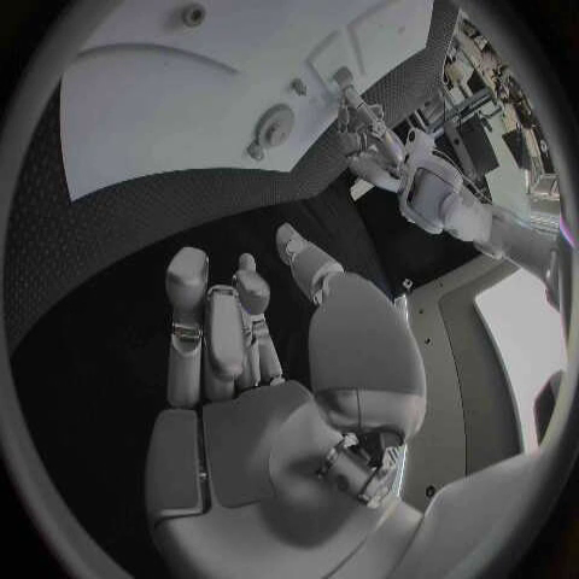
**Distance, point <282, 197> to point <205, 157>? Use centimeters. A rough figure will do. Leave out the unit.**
36

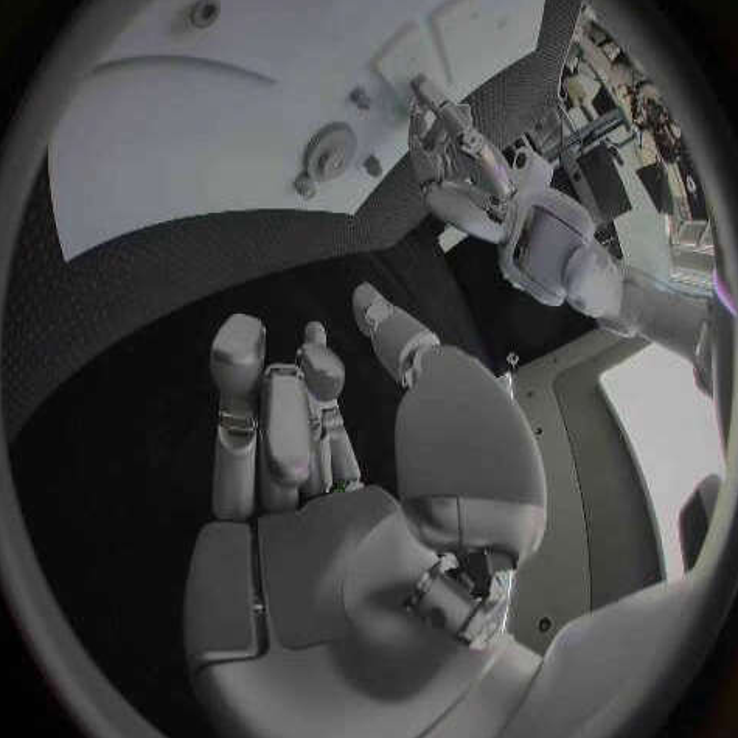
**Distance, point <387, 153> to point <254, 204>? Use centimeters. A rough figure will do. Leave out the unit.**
19

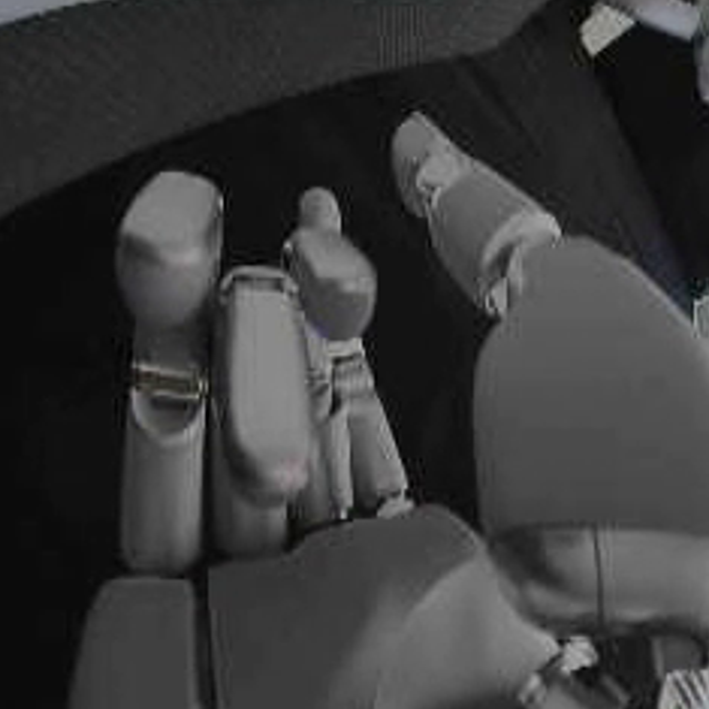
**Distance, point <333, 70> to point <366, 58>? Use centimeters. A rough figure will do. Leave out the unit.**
5

